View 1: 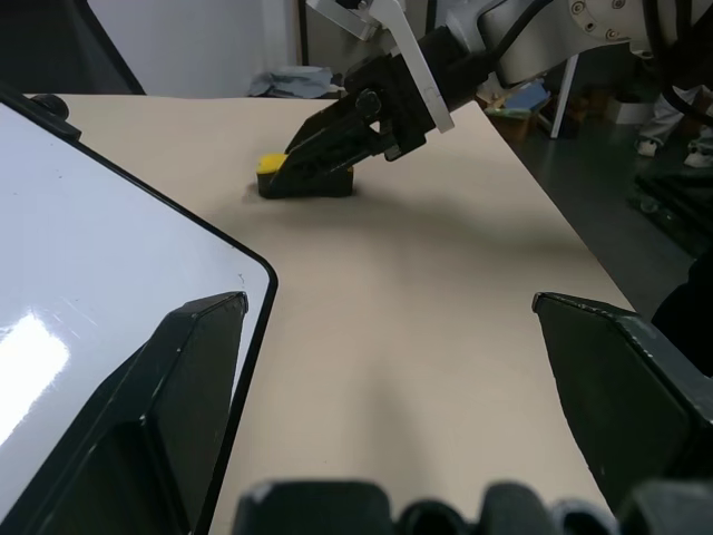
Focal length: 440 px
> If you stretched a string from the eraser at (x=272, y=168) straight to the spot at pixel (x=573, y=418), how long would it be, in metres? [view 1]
0.268 m.
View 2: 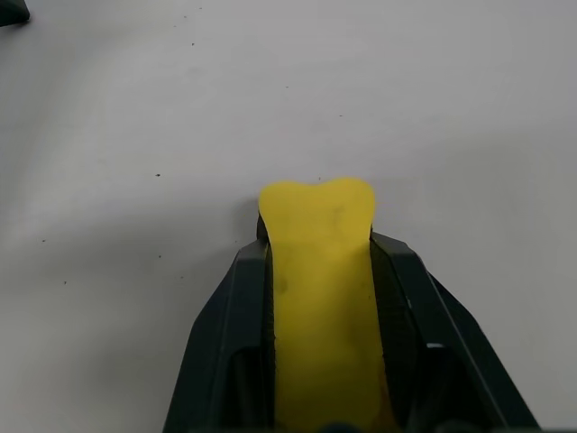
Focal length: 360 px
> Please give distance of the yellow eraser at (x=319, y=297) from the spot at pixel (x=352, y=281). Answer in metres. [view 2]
0.009 m.
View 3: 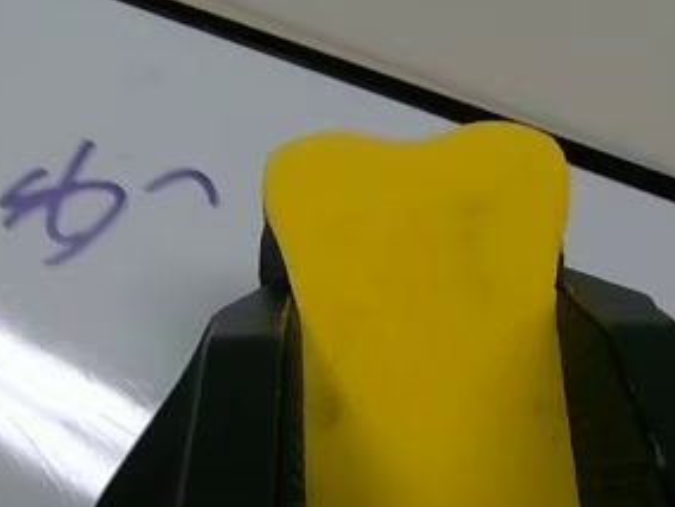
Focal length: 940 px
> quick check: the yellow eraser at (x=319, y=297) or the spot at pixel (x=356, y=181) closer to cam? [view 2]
The yellow eraser at (x=319, y=297).
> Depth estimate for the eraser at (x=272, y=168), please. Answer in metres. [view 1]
0.312 m.
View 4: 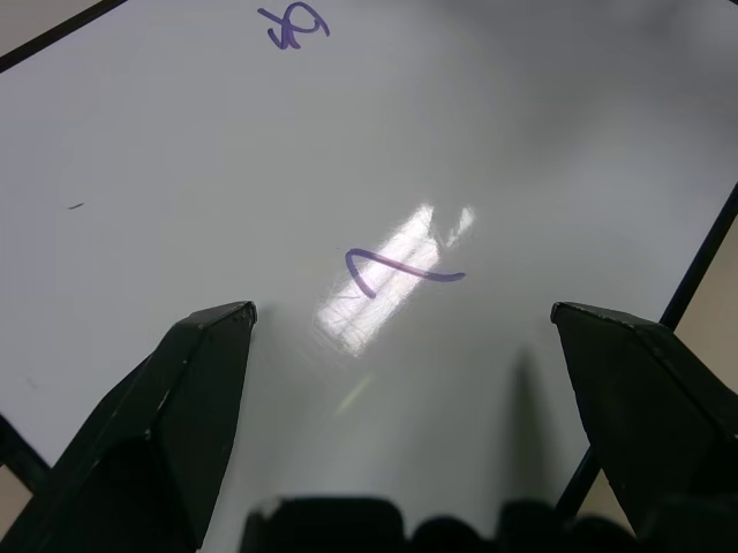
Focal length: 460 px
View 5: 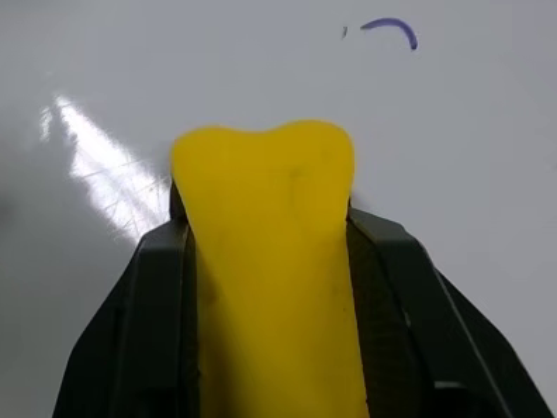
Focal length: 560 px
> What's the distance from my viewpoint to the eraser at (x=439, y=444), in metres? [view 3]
0.090 m.
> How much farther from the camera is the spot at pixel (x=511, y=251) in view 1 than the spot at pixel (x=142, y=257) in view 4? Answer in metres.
0.150 m.
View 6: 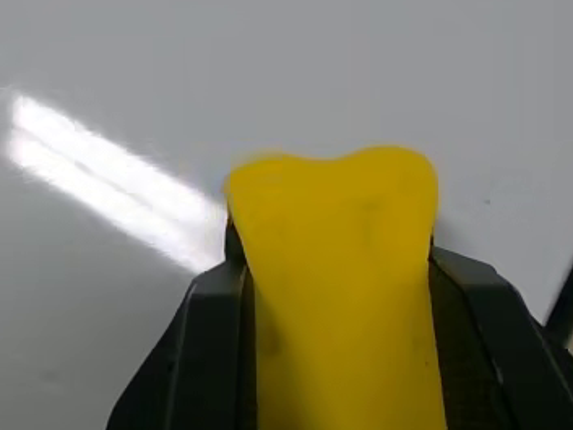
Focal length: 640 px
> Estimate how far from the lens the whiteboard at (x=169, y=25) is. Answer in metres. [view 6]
0.131 m.
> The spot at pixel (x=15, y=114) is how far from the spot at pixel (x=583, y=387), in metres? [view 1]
0.228 m.
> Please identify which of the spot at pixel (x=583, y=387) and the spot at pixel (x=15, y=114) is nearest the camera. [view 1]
The spot at pixel (x=583, y=387).
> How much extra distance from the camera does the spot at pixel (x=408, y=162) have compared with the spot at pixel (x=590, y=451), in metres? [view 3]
0.022 m.
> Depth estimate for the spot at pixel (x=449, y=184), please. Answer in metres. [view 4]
0.133 m.
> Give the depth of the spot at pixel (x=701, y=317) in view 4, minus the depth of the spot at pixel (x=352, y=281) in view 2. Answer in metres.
0.036 m.
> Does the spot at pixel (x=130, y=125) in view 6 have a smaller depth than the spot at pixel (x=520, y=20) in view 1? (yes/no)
Yes.
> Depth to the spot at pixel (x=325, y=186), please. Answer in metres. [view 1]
0.311 m.
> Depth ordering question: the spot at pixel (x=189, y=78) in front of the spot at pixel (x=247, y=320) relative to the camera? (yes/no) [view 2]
No.
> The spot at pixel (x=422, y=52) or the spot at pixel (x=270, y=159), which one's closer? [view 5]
The spot at pixel (x=270, y=159).
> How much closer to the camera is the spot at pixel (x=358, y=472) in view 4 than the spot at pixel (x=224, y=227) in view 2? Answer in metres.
0.028 m.
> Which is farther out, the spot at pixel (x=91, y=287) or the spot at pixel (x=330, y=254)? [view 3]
The spot at pixel (x=91, y=287).
